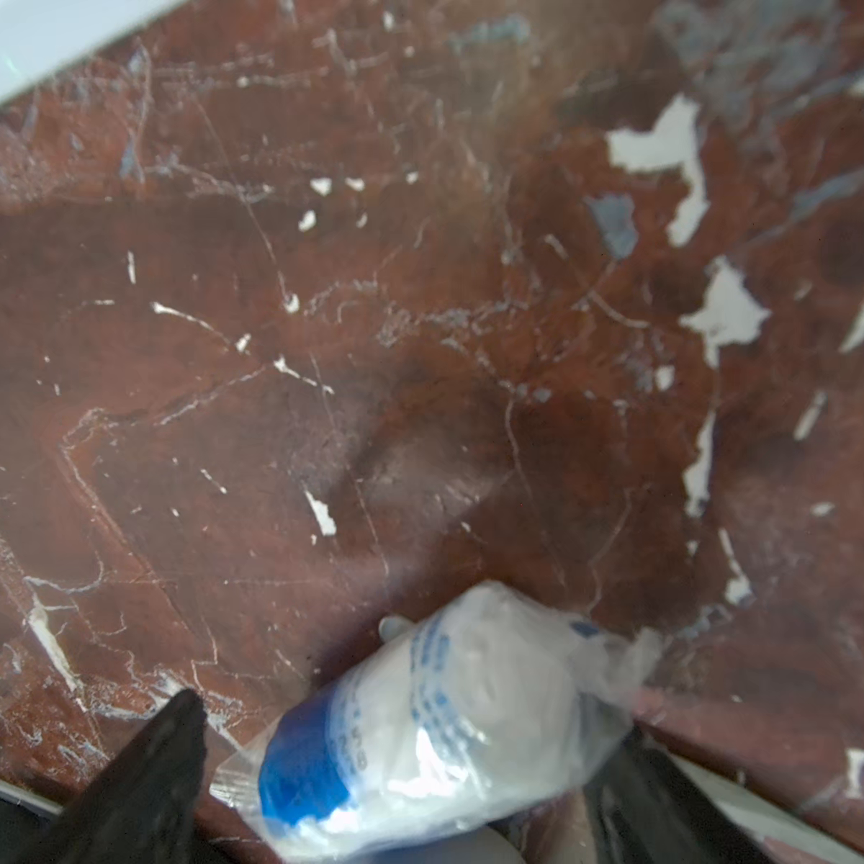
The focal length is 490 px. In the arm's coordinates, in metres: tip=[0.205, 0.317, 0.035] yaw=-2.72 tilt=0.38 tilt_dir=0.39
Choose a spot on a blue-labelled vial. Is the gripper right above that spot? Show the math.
Blue-labelled vial: pixel (447, 717)
Spot straight below the gripper: (378, 713)
Error right in the picture ≈ 0.015 m
Error up in the picture ≈ 0.015 m
Picture right, in the arm's axes = (cos(yaw), sin(yaw)) = (cos(-2.72), sin(-2.72)) = (-0.912, -0.409)
Picture up, in the arm's axes = (-sin(yaw), cos(yaw)) = (0.409, -0.912)
Move = error right · picture right + error up · picture up = 0.015 · (-0.912, -0.409) + 0.015 · (0.409, -0.912) = (-0.008, -0.020) m
Goal = tip + move = (0.205, 0.317) + (-0.008, -0.020) = (0.197, 0.297) m
Distance to move = √((-0.008)² + (-0.020)²) = 0.022 m
Lined up (within 0.02 m)? 0.022 ≥ 0.02, so no
